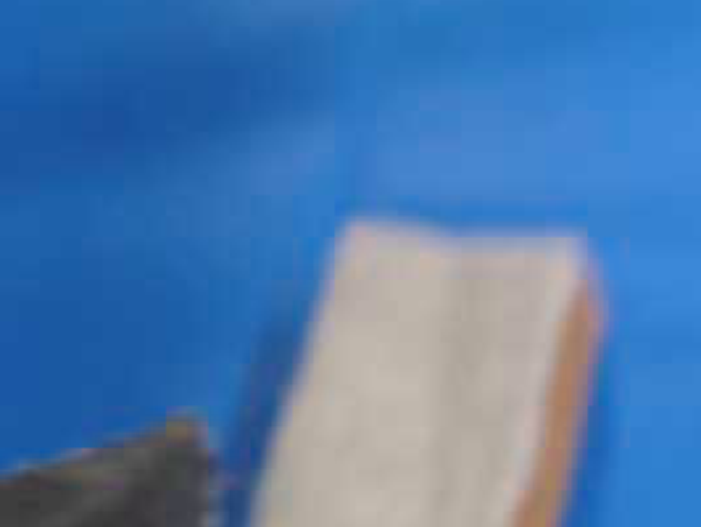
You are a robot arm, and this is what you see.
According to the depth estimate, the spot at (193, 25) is 46.8cm from the camera.
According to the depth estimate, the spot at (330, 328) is 35.2cm from the camera.
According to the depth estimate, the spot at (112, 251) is 42.0cm from the camera.
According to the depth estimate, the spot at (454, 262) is 35.8cm from the camera.
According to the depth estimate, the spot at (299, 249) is 41.0cm from the camera.
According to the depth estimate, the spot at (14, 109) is 45.9cm from the camera.
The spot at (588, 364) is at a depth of 36.6cm.
